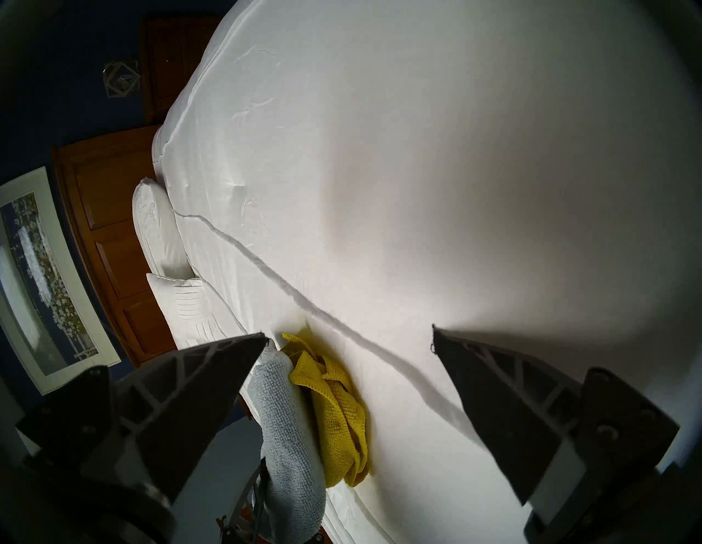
[request] how far past the point at x=507, y=365 is the point at x=179, y=263, depth-wise
[reply] About 41.5 inches.
[request] Camera-to-point at x=410, y=211 range?
[reply] About 4.2 inches.
[request] Depth ordering question: the point at x=395, y=436 in front of the point at x=466, y=93 relative to the camera? Answer yes or no.
[reply] No.
[request] What is the distance between the camera and the point at x=421, y=496?
[reply] About 5.9 inches.
[request] Quick one: depth of the point at x=503, y=283?
[reply] About 3.3 inches.
[request] Length of the straight line joining the point at x=421, y=496 and the point at x=410, y=211?
[reply] About 7.0 inches.
[request] Can you measure the point at x=507, y=365 to the point at x=466, y=93?
[reply] About 3.3 inches.
